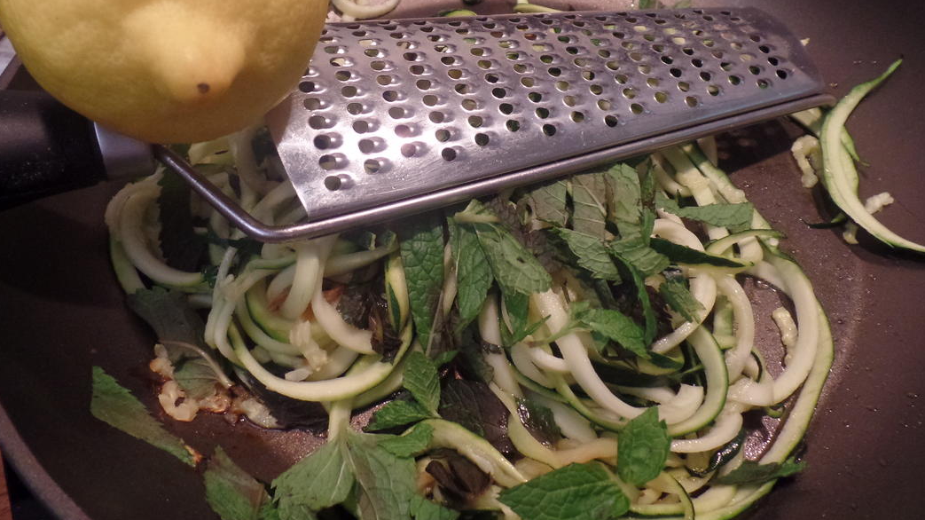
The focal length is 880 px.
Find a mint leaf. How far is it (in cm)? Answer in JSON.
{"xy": [423, 270], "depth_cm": 21.5}
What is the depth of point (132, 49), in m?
0.158
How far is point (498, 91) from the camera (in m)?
0.232
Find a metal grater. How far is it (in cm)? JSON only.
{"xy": [514, 105], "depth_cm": 23.1}
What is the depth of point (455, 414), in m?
0.212
